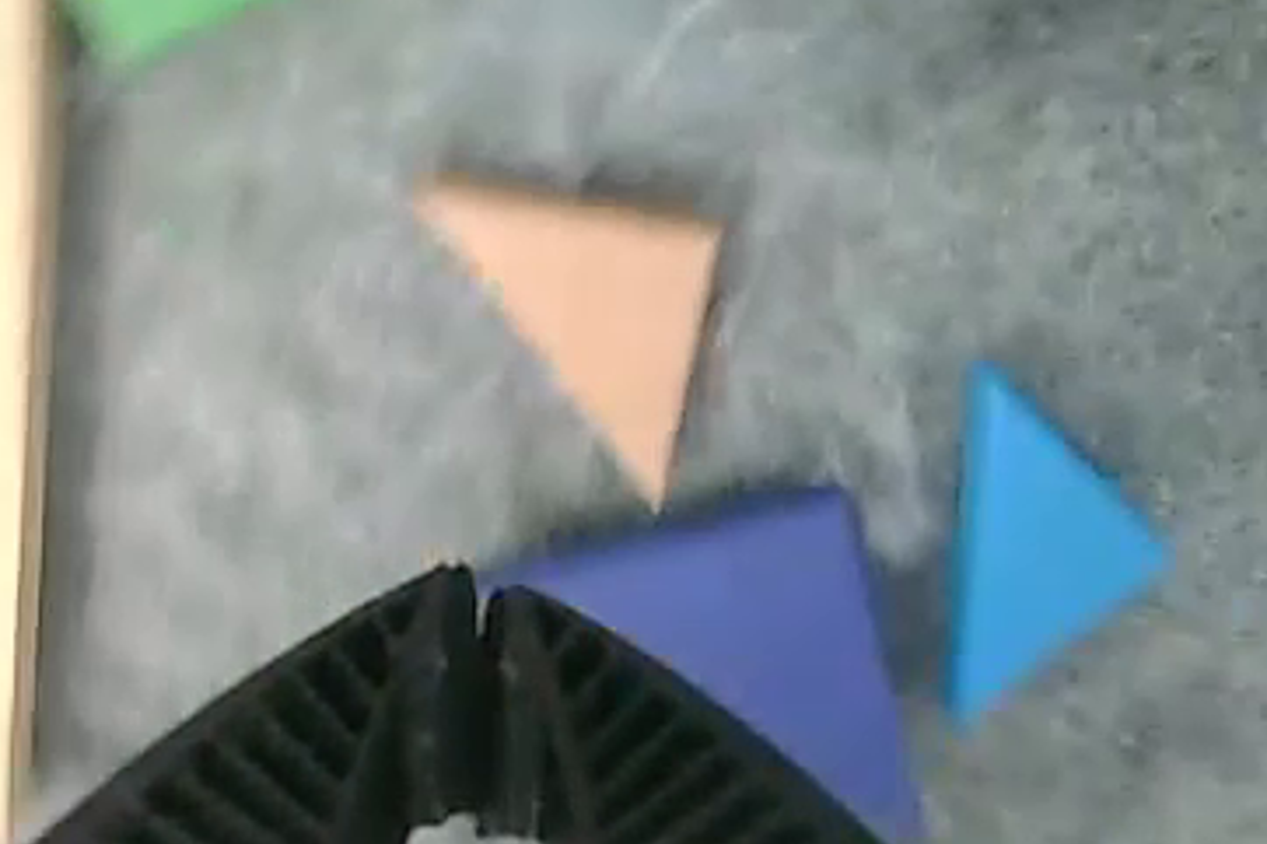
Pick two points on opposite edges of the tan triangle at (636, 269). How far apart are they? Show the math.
True size ≈ 2.4 cm
Edge pixels: (537, 349), (696, 222)
Size in the image = √((696 - 537)² + (349 - 222)²) = 203 px
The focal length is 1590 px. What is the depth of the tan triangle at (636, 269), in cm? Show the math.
Distance from the camera = focal length · true size / size in the image = 1590 · 2.4 / 203 = 18.8 cm
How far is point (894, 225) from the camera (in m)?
0.182
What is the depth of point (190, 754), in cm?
10.2
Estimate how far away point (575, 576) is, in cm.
19.3
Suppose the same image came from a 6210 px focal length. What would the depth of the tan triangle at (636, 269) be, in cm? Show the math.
Distance from the camera = focal length · true size / size in the image = 6210 · 2.4 / 203 = 73.4 cm
